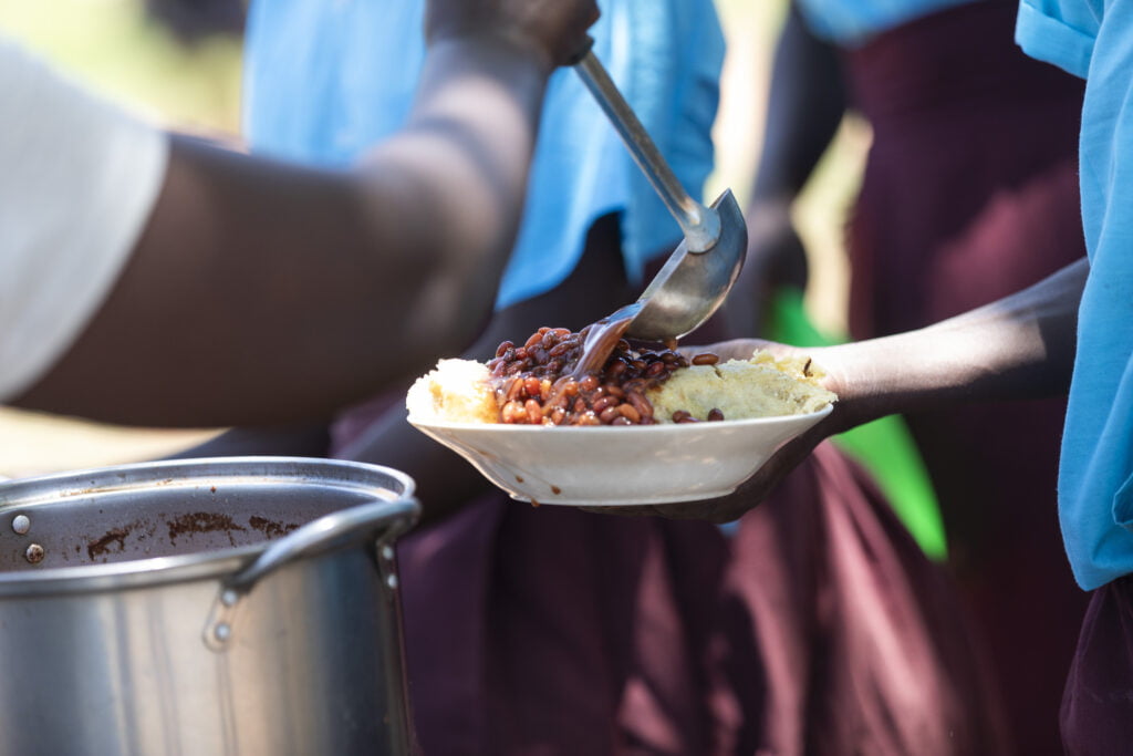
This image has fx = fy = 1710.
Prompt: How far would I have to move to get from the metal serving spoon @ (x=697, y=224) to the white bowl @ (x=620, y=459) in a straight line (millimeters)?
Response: 175 mm

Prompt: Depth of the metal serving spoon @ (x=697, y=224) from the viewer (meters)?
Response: 0.990 m

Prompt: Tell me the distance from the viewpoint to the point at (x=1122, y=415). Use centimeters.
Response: 84.8 cm

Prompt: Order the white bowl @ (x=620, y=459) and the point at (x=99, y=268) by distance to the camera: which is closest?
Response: the point at (x=99, y=268)

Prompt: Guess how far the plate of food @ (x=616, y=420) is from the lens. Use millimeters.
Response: 895 mm

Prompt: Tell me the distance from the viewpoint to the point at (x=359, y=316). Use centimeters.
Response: 84.4 cm

